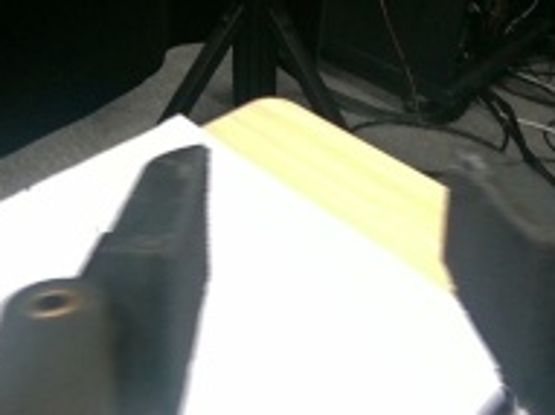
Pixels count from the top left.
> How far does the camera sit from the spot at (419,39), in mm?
1383 mm
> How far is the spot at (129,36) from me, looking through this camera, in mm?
1272 mm
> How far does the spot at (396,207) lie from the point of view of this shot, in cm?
40.6 cm
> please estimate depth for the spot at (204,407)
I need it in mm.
281 mm
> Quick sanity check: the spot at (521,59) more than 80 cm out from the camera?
Yep
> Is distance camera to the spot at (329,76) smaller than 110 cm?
Nope
